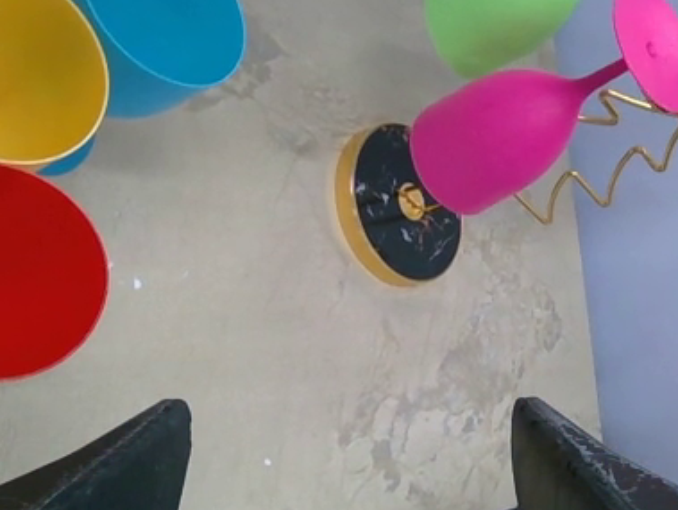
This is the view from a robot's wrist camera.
farther from viewpoint the point at 24,206 vs the point at 424,306 ... the point at 424,306
3D distance between the point at 476,501 and the point at 65,104 ... 54.1 cm
line length the point at 589,442 to the point at 424,306 ... 56.7 cm
the point at 65,104 distance from lens ... 32.7 cm
estimated depth of the point at 476,501 ... 67.9 cm
measured distance the point at 158,294 to the point at 24,206 ... 20.1 cm
